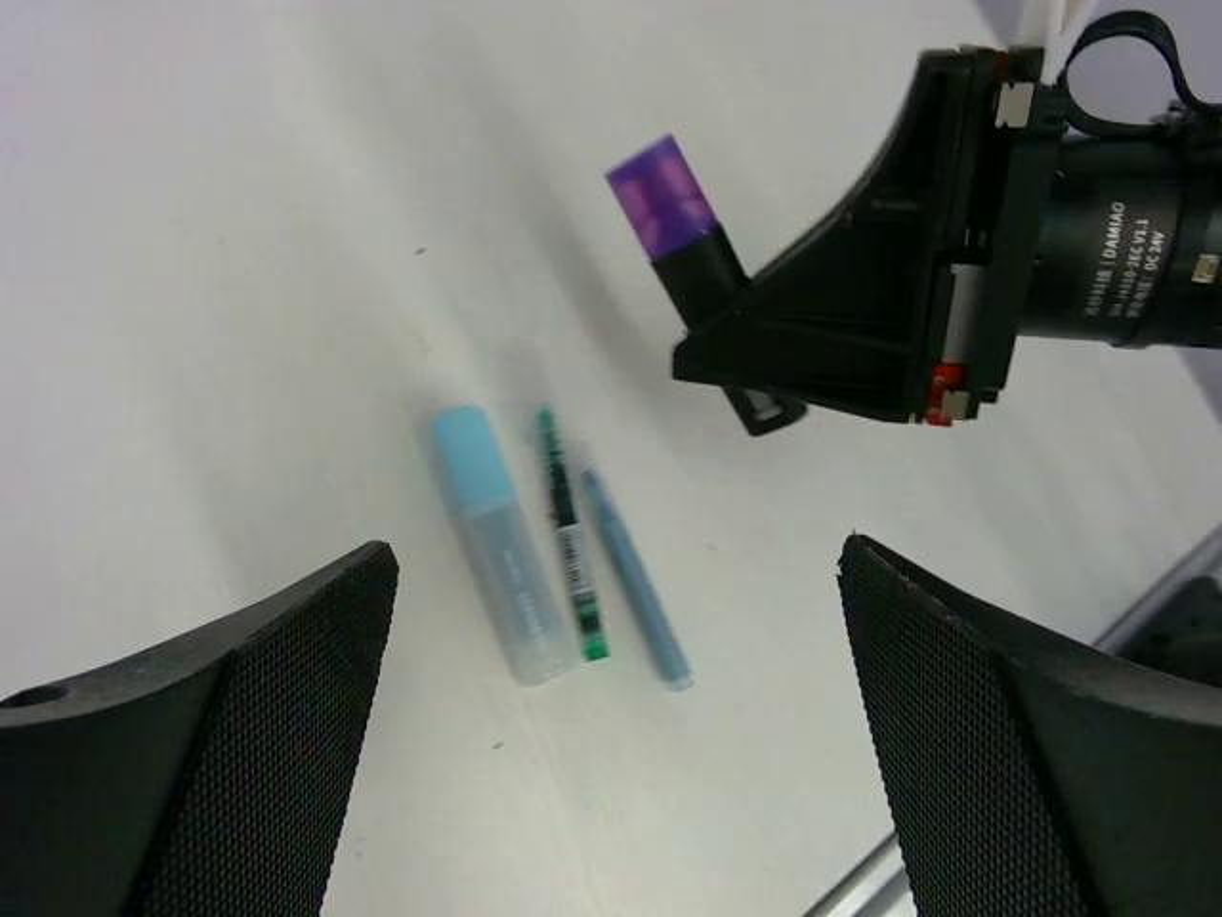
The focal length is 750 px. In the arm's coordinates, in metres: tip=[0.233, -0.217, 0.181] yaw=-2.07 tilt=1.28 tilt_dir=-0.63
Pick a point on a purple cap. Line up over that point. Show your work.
Purple cap: pixel (669, 211)
Spot straight below the gripper: (446, 656)
Error right in the image ≈ 0.037 m
Error up in the image ≈ 0.127 m
Image right, in the arm's axes = (cos(yaw), sin(yaw)) = (cos(-2.07), sin(-2.07)) = (-0.479, -0.878)
Image up, in the arm's axes = (-sin(yaw), cos(yaw)) = (0.878, -0.479)
Move = error right × image right + error up × image up = 0.037 × (-0.479, -0.878) + 0.127 × (0.878, -0.479) = (0.094, -0.093) m
Target = tip + move = (0.233, -0.217) + (0.094, -0.093) = (0.327, -0.310) m
Length of the move = √(0.094² + (-0.093)²) = 0.132 m
Lined up before the move (within 0.02 m)? 0.132 ≥ 0.02, so no
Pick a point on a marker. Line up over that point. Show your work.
Marker: pixel (583, 600)
Spot straight below the gripper: (446, 656)
Error right in the image ≈ 0.056 m
Error up in the image ≈ 0.025 m
Image right, in the arm's axes = (cos(yaw), sin(yaw)) = (cos(-2.07), sin(-2.07)) = (-0.479, -0.878)
Image up, in the arm's axes = (-sin(yaw), cos(yaw)) = (0.878, -0.479)
Move = error right × image right + error up × image up = 0.056 × (-0.479, -0.878) + 0.025 × (0.878, -0.479) = (-0.005, -0.061) m
Target = tip + move = (0.233, -0.217) + (-0.005, -0.061) = (0.228, -0.278) m
Length of the move = √((-0.005)² + (-0.061)²) = 0.061 m
Lined up before the move (within 0.02 m)? 0.061 ≥ 0.02, so no
